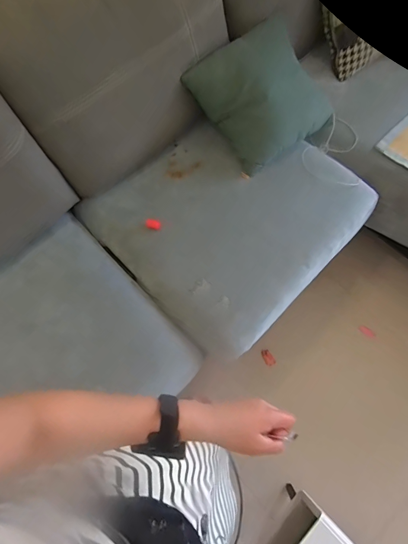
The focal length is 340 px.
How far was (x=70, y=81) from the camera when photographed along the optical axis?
1000 millimetres

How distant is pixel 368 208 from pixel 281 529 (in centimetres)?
97.3

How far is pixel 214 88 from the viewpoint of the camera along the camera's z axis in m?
1.019

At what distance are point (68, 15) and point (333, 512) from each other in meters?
1.787

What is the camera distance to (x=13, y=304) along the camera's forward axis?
0.947m

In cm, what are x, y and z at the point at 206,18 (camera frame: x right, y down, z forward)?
(0.7, -75.5, 100.1)

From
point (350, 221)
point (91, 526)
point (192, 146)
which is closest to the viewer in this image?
point (91, 526)

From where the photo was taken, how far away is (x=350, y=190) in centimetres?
104.6

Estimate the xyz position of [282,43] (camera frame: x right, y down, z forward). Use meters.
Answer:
(0.247, -0.721, 1.063)

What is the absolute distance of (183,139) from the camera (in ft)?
3.703

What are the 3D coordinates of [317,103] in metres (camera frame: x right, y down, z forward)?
(0.383, -0.571, 1.140)

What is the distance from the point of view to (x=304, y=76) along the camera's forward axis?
1.113 m

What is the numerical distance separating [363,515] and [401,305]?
2.604 feet

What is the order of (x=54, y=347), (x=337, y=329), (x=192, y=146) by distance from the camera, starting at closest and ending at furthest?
(x=54, y=347)
(x=192, y=146)
(x=337, y=329)

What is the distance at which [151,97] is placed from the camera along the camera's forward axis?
101.0 cm

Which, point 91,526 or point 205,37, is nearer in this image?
point 91,526

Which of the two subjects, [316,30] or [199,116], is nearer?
[199,116]

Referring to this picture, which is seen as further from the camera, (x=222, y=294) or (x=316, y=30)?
(x=316, y=30)

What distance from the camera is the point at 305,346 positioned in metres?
1.503

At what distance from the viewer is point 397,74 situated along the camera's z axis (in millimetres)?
1246

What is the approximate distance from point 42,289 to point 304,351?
1.101m

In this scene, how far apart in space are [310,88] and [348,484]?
1396 millimetres

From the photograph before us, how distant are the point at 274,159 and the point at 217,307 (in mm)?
517
